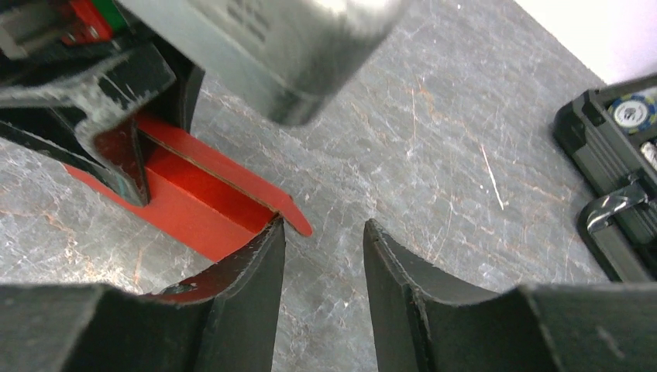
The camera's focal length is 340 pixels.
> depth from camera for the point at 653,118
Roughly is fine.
about 34 centimeters
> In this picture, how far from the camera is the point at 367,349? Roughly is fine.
about 22 centimeters
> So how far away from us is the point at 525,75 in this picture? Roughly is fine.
about 42 centimeters
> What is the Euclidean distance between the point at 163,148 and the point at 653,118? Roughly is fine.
about 45 centimeters
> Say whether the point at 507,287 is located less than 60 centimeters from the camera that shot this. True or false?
true
